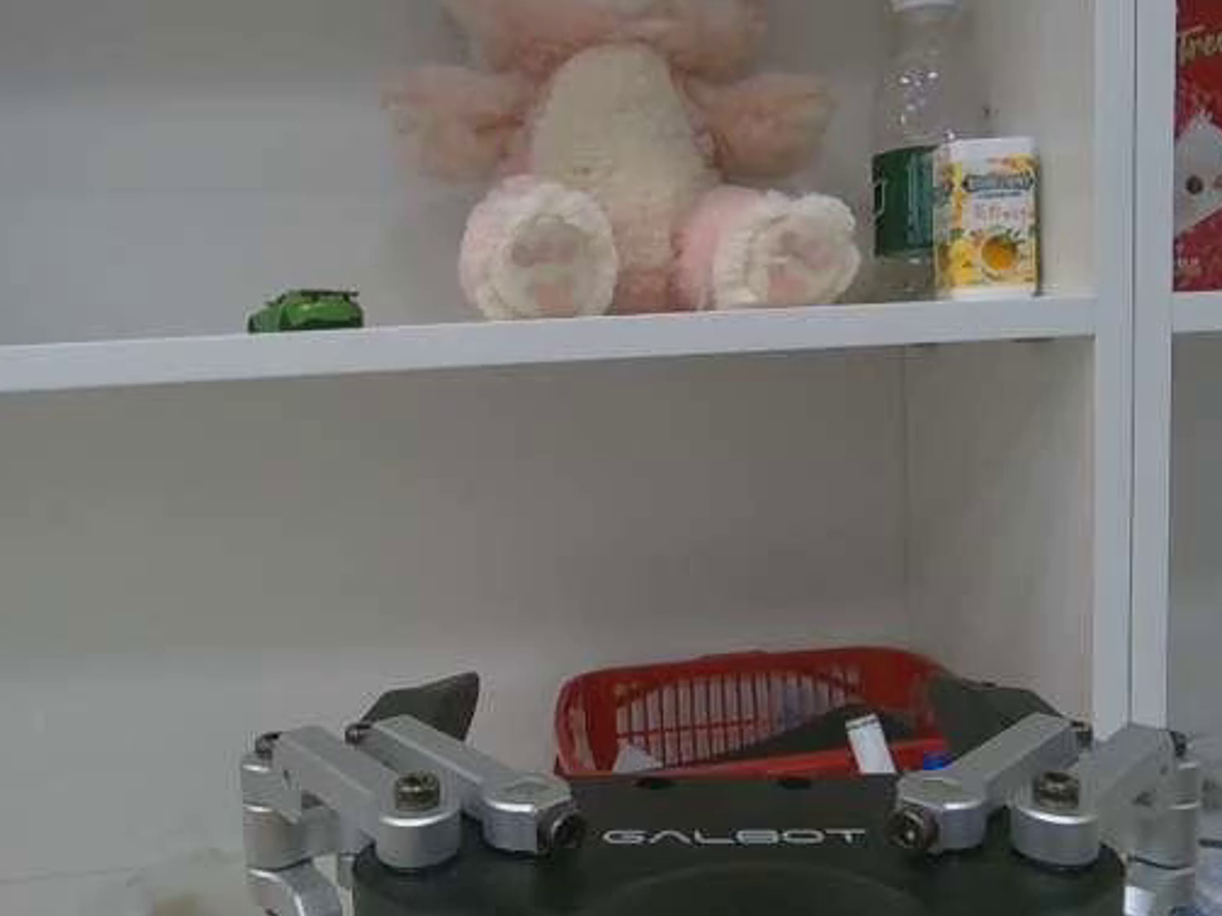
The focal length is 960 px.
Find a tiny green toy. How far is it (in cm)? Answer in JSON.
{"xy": [297, 312], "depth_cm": 46.6}
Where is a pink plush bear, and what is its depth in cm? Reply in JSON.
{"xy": [611, 108], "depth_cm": 51.8}
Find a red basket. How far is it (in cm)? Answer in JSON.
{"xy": [691, 713], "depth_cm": 67.6}
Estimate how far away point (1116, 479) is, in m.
0.447
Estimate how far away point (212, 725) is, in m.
0.651
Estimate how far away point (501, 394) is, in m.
0.647
